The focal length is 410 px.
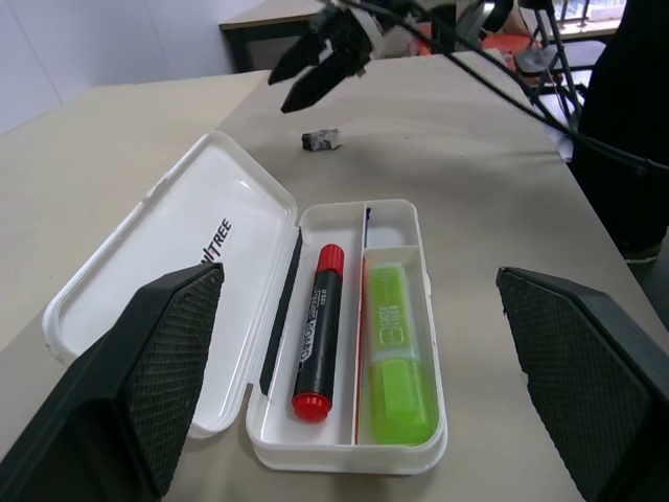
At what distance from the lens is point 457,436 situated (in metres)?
0.18

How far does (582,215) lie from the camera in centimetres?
29.6

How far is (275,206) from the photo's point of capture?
325 mm

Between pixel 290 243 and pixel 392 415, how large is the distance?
15.8cm

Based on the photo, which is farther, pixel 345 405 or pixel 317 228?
pixel 317 228

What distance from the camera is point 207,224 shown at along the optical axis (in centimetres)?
25.6

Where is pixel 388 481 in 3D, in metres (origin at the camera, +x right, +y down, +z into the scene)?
(0.023, 0.095, 0.171)

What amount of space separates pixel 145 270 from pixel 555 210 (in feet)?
0.92

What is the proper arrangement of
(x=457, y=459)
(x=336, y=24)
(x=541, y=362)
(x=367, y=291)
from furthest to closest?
(x=336, y=24), (x=367, y=291), (x=457, y=459), (x=541, y=362)

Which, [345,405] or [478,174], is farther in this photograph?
[478,174]

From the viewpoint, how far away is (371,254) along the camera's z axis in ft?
0.87

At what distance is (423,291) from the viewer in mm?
242

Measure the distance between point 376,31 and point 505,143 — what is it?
16.6cm

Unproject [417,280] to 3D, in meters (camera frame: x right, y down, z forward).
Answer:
(0.051, 0.016, 0.252)

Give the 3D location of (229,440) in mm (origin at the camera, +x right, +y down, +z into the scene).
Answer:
(-50, 90, 197)

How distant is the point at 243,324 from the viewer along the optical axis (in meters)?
0.24

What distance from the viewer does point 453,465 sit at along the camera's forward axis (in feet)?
0.56

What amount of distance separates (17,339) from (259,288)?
171mm

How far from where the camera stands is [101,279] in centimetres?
17.7

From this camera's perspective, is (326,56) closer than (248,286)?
No

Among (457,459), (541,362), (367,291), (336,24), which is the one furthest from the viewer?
(336,24)

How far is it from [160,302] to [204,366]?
0.02m
